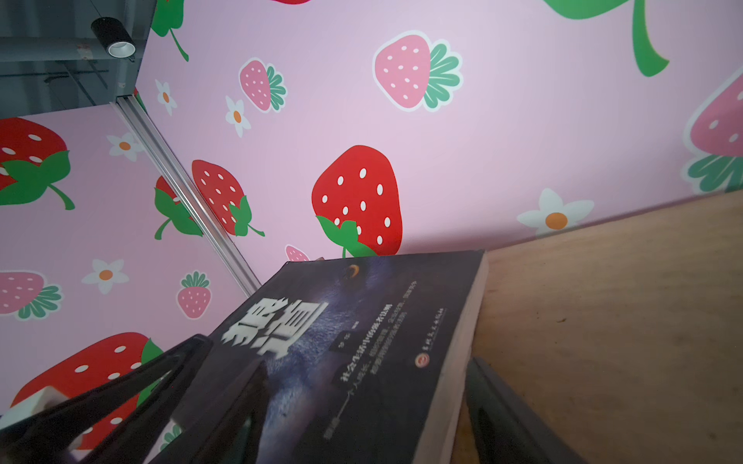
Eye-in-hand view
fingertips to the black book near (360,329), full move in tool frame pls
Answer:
6 millimeters left, 39 millimeters down and 57 millimeters forward.
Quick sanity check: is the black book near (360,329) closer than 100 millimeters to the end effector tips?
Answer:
Yes.
